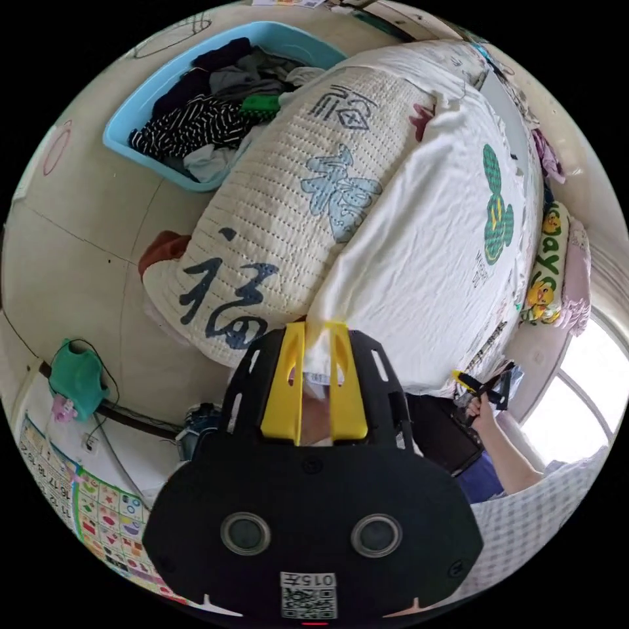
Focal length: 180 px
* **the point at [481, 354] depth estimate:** 53.4 cm
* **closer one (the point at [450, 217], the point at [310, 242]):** the point at [310, 242]
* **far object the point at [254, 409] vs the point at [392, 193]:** the point at [392, 193]
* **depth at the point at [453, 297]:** 25.0 cm
